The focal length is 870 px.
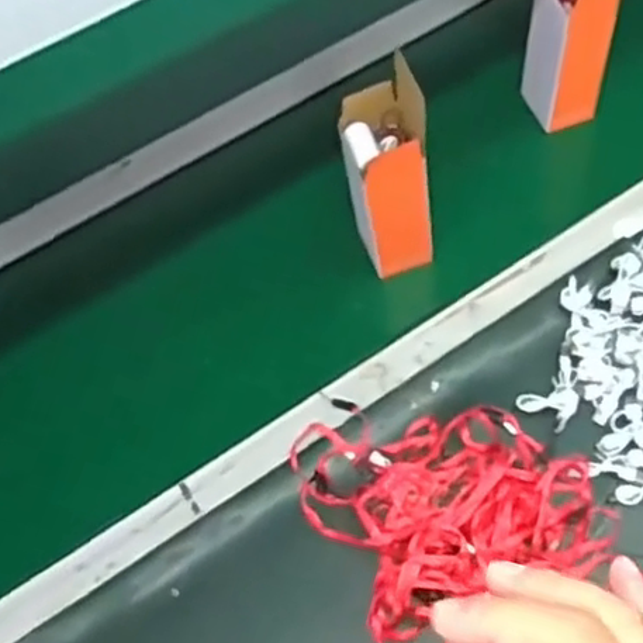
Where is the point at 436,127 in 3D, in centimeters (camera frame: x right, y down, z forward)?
(12.8, -21.6, 94.9)

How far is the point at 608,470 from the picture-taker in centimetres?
73.8

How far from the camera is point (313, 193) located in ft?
2.952

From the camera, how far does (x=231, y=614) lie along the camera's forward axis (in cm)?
74.0

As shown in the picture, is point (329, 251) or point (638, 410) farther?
point (329, 251)

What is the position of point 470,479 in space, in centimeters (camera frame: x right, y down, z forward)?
(13.0, 13.7, 74.9)

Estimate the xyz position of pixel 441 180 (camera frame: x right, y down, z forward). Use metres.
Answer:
(0.131, -0.154, 0.935)

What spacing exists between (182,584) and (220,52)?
2.050 ft

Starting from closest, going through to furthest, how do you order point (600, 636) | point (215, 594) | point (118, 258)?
point (600, 636) → point (215, 594) → point (118, 258)

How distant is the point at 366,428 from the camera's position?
789 millimetres

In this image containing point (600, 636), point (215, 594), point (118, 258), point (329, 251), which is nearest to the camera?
point (600, 636)

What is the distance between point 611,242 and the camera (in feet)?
2.692

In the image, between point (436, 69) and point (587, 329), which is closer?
point (587, 329)

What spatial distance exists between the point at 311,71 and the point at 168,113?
0.198 metres

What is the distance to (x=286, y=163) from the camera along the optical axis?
1.003 m

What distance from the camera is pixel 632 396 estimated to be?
2.512 feet

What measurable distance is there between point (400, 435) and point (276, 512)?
0.415 ft

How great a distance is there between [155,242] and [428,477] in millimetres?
442

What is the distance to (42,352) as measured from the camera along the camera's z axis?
0.908m

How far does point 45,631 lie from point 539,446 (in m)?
0.445

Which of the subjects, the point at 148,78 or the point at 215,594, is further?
the point at 148,78

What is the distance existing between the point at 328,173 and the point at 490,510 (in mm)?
381

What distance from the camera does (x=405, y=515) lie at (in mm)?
744
